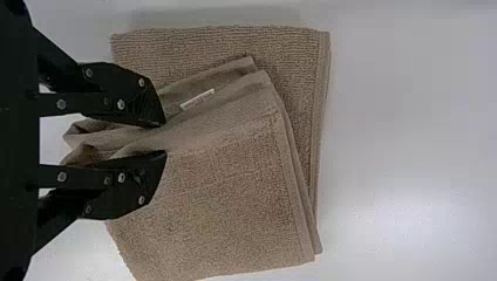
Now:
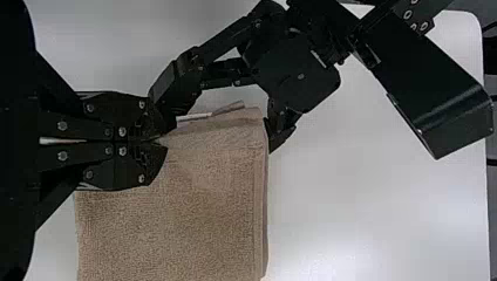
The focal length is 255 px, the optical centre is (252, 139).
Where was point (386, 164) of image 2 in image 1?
out of view
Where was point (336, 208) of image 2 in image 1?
out of view
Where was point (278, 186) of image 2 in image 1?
[436, 74]
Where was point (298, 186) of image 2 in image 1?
[466, 76]
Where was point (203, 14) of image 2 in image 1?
out of view
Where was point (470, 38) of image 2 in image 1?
out of view
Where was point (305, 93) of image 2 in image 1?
out of view
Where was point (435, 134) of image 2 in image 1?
out of view
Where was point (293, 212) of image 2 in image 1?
[452, 112]
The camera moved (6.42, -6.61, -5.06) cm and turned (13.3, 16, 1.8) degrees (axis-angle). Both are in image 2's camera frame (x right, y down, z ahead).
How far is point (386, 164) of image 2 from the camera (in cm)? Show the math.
Match in image 1: out of view, so can't triangulate
Depth ≈ 39.0 cm
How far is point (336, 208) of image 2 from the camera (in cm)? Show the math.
Match in image 1: out of view, so can't triangulate
Depth ≈ 36.3 cm
